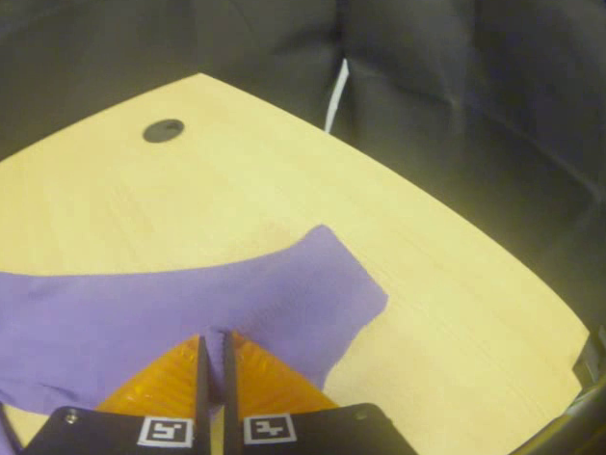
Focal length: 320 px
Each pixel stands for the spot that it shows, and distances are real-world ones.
> Let me check the distance from point x=311, y=404 to point x=264, y=426.
My estimate is 2.5 cm.
> What is the depth value of point x=67, y=342?
Its depth is about 14.5 cm.
> Please determine whether point x=257, y=106 is closer to the camera than point x=311, y=404.
no
